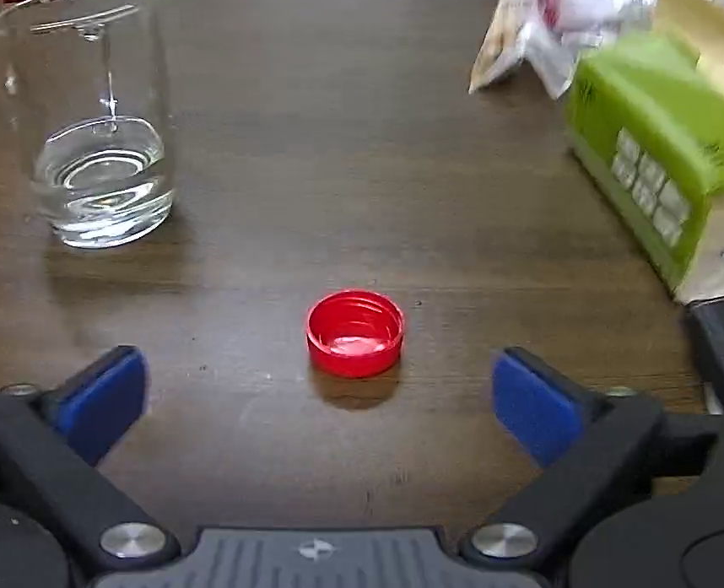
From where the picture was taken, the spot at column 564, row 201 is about 28.5 cm away.
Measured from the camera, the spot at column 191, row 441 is 18.2 cm away.
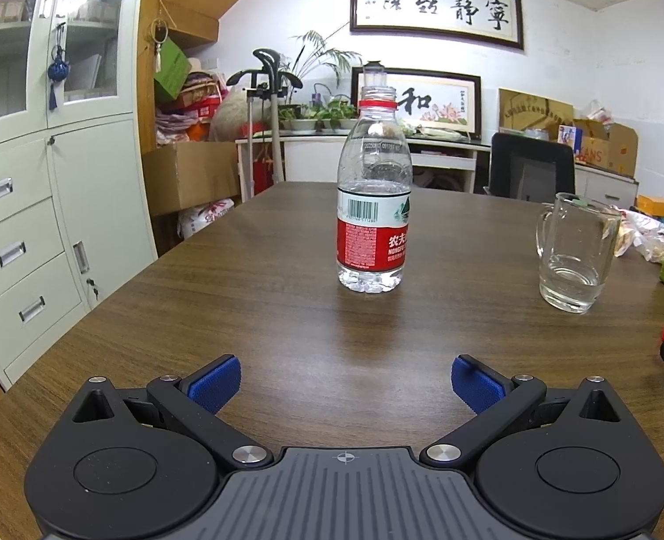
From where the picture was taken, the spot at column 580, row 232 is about 21.6 cm away.
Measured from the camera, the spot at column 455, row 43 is 166.8 cm away.
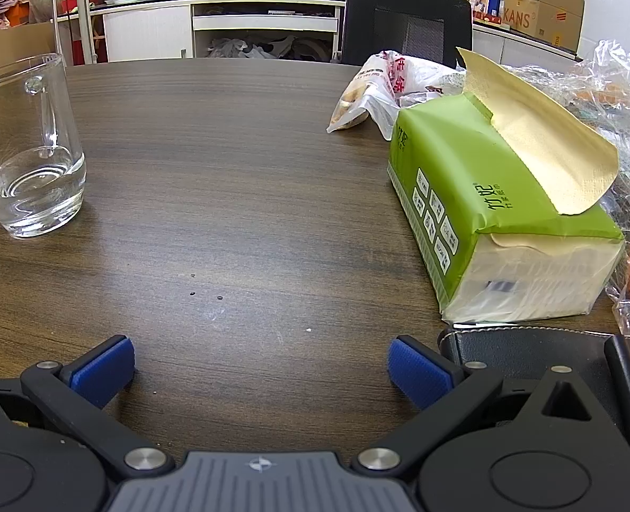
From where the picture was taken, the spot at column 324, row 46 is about 151.3 cm away.
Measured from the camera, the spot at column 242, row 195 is 24.0 cm away.
